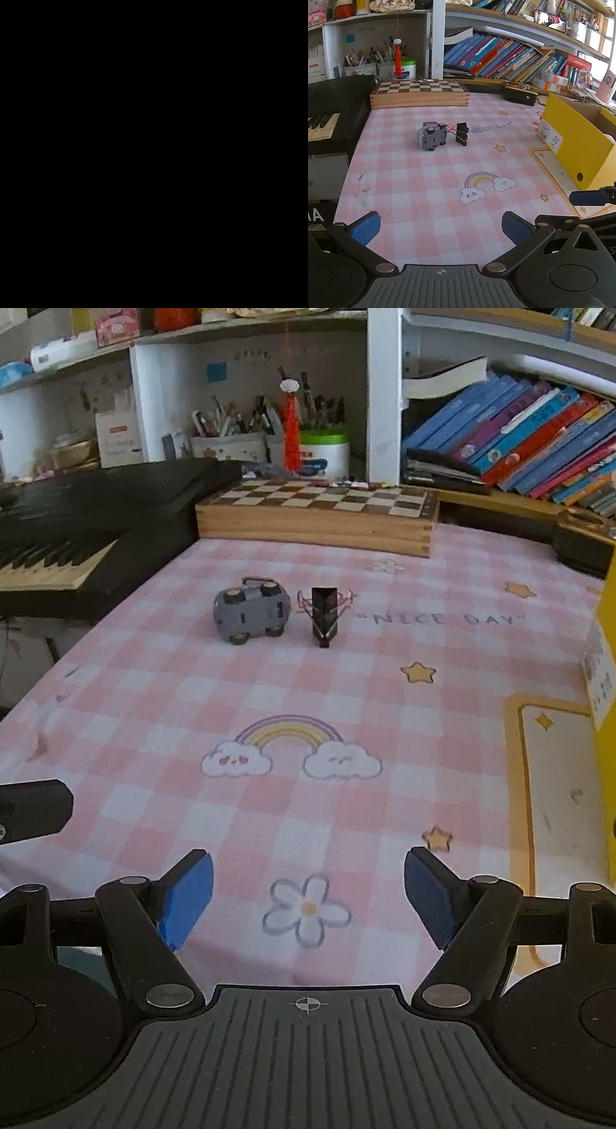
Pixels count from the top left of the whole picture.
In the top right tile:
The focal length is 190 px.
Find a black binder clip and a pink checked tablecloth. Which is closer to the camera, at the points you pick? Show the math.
Black binder clip: pixel (462, 134), depth: about 36.8 cm
Pink checked tablecloth: pixel (447, 177), depth: about 30.6 cm
Comparison: 30.6 < 36.8
Closer to the camera: pink checked tablecloth
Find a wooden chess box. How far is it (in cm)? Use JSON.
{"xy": [419, 95], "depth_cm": 50.1}
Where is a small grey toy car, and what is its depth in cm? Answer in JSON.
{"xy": [431, 136], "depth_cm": 34.3}
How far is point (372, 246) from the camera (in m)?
0.207
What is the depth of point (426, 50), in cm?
57.9
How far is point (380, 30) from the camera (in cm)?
67.1
